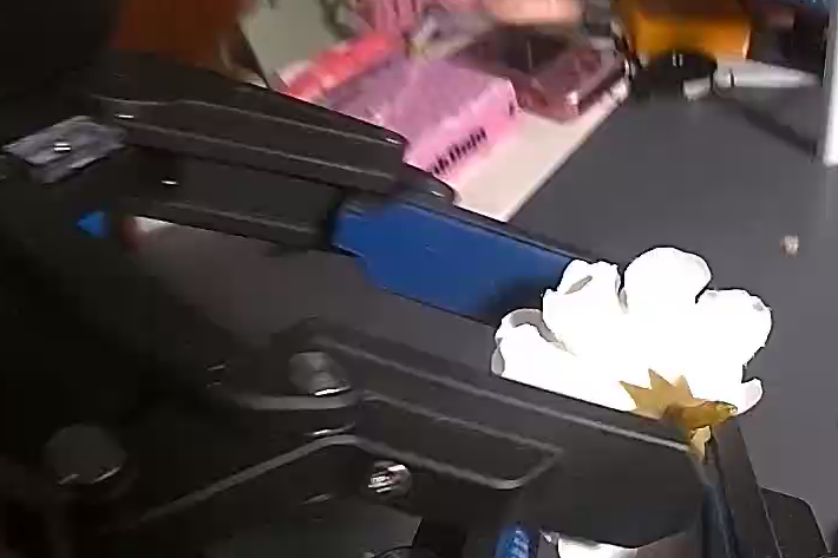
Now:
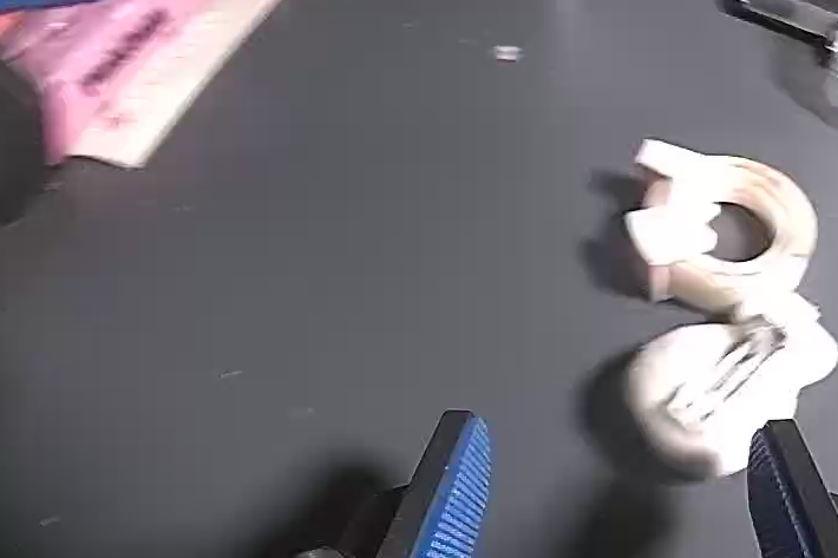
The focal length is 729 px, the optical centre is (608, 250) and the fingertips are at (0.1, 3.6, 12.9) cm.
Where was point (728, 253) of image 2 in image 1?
out of view
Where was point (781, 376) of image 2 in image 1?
out of view
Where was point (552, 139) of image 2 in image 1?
[825, 329]
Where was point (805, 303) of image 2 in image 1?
out of view
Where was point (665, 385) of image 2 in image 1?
out of view
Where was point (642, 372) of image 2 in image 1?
out of view
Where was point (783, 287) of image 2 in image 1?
out of view
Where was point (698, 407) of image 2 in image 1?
out of view
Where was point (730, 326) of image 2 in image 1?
out of view
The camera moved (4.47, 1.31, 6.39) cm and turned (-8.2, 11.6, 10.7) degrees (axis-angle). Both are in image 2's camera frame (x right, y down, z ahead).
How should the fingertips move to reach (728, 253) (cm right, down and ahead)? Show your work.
In image 1: out of view, so can't triangulate
Depth ≈ 18.2 cm
Right of the camera = (x − centre x) × depth ÷ focal length = (728 − 608) × 18.2 ÷ 729 = 3.0 cm
Down from the camera = (y − centre y) × depth ÷ focal length = (253 − 250) × 18.2 ÷ 729 = 0.1 cm
From the fingertips = (right, down, depth) − fingertips = (3.0, 0.1, 18.2) − (0.1, 3.6, 12.9) = (2.9, -3.5, 5.3) cm
If I closed now, would that point be between the fingertips? no
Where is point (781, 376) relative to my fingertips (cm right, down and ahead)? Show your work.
In image 1: out of view, so can't triangulate
Depth ≈ 14.1 cm
Right of the camera ≈ 3.5 cm
Down from the camera ≈ 2.5 cm
From the fingertips = (right, down, depth) − fingertips = (3.5, 2.5, 14.1) − (0.1, 3.6, 12.9) = (3.4, -1.1, 1.2) cm
If I closed now, would that point be between the fingertips? maybe
